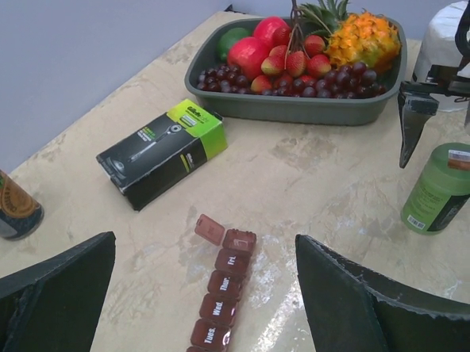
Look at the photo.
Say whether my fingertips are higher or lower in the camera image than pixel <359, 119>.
lower
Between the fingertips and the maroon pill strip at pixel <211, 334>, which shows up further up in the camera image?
the fingertips
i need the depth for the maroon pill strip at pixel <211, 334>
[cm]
32.0 cm
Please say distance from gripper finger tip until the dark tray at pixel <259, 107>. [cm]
39.2 cm
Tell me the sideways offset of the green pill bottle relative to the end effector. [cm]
right 22.9 cm
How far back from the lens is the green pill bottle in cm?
30.6 cm
